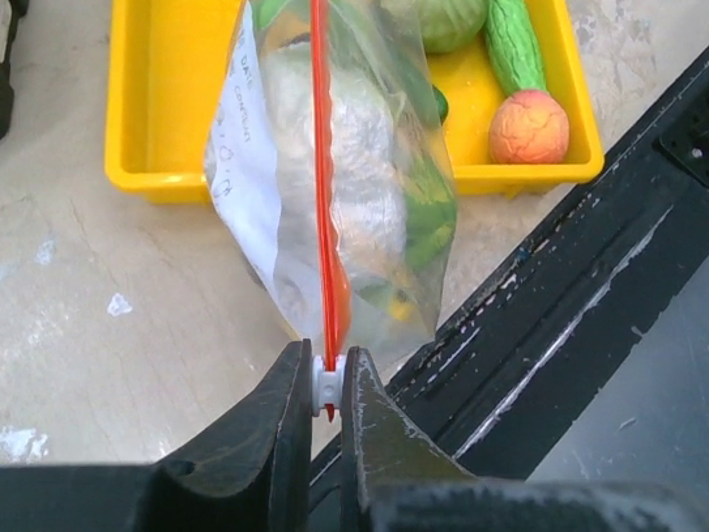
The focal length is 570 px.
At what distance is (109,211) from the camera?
0.437m

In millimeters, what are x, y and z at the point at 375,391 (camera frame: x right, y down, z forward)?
(4, 24, 108)

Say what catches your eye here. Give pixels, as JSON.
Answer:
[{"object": "white slider", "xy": [325, 382]}]

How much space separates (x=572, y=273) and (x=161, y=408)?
34.1 centimetres

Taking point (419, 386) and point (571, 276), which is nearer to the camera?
point (419, 386)

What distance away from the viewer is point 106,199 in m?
0.439

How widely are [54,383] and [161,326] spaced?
8.1cm

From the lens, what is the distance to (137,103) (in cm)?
43.5

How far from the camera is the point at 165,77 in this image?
47.4 centimetres

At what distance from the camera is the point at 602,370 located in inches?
17.56

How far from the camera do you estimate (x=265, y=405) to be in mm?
104

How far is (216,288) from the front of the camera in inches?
16.97

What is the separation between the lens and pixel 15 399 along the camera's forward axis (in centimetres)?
38.9

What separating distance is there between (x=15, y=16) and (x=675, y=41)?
621 mm

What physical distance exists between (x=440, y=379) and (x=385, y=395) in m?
0.336

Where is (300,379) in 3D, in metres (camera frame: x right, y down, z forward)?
(-0.013, 0.027, 0.135)

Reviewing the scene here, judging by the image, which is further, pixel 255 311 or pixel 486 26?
pixel 486 26

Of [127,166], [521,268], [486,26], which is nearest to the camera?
[127,166]
